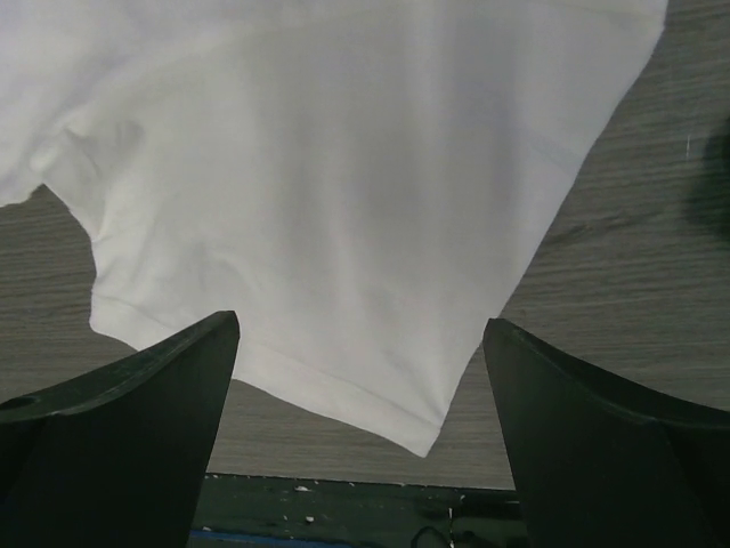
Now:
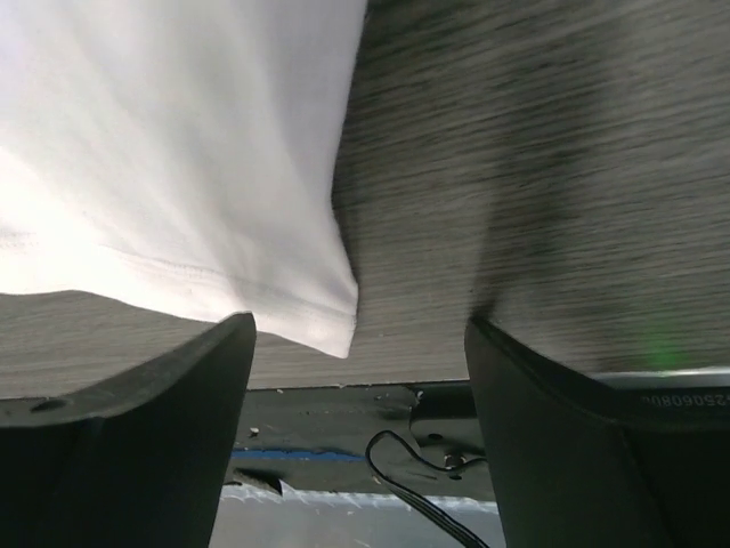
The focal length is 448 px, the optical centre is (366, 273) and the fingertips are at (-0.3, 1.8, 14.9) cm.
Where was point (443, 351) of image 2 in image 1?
[490, 464]
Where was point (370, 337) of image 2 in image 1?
[441, 448]
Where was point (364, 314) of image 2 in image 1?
[444, 431]
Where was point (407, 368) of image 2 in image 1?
[460, 475]
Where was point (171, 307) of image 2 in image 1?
[309, 404]
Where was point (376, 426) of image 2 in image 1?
[419, 523]
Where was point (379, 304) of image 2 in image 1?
[457, 425]
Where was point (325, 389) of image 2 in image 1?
[389, 486]
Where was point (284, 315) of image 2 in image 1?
[391, 420]
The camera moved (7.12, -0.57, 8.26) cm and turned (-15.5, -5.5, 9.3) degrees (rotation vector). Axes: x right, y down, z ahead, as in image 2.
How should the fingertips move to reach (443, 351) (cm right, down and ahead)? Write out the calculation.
In image 1: (490, 464)
Lens distortion: small
Corrected for the turn = (490, 464) rotated by (15.5, 5.5, -9.3) degrees = (547, 312)
Parallax in x = 547 - 443 = 104 px
Pixels from centre = 547 - 366 = 181 px
Depth = (focal length × move right - pixels from centre × move ahead) / parallax = (448 × 7.12 - 181 × 8.26) / 104 = (3189.76 - 1495.06) / 104 = 1694.7 / 104 = 16.3 cm
Right of the camera = (x - centre x) × depth / focal length = (443 - 366) × 16.3 / 448 = 2.8 cm
Down from the camera = (y - centre y) × depth / focal length = (351 - 273) × 16.3 / 448 = 2.8 cm
From the fingertips = (right, down, depth) - fingertips = (2.8, 2.8, 16.3) - (-0.3, 1.8, 14.9) = (3.1, 1.0, 1.4) cm
Would the fingertips close on that exact spot? maybe
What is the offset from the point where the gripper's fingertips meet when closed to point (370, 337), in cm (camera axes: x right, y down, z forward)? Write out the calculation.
In image 1: (441, 448)
Lens distortion: small
Corrected for the turn = (441, 448) rotated by (15.5, 5.5, -9.3) degrees = (497, 305)
Parallax in x = 497 - 370 = 127 px
Pixels from centre = 497 - 366 = 131 px
Depth = (focal length × move right - pixels from centre × move ahead) / parallax = (448 × 7.12 - 131 × 8.26) / 127 = (3189.76 - 1082.06) / 127 = 2107.7 / 127 = 16.6 cm
Right of the camera = (x - centre x) × depth / focal length = (370 - 366) × 16.6 / 448 = 0.1 cm
Down from the camera = (y - centre y) × depth / focal length = (337 - 273) × 16.6 / 448 = 2.4 cm
From the fingertips = (right, down, depth) - fingertips = (0.1, 2.4, 16.6) - (-0.3, 1.8, 14.9) = (0.4, 0.6, 1.7) cm
Would the fingertips close on that exact spot? maybe
